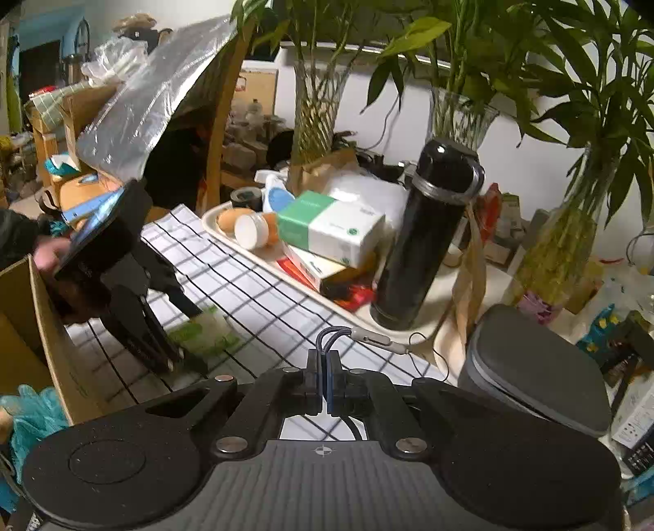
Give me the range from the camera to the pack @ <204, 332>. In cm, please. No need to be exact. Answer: 33 cm.
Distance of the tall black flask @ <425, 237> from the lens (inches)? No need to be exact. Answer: 12 in.
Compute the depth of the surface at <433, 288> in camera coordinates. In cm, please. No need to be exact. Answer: 46 cm.
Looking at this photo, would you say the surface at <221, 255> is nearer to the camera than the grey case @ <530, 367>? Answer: No.
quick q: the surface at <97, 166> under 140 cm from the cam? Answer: Yes.
